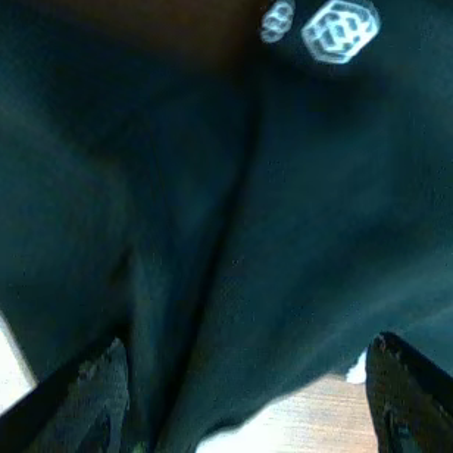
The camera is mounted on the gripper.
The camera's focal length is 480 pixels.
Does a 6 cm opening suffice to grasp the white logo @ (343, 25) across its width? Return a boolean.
true

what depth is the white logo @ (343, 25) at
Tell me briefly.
Roughly 15.8 cm from the viewpoint.

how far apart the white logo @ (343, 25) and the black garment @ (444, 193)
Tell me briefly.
Straight line: 7.8 cm.

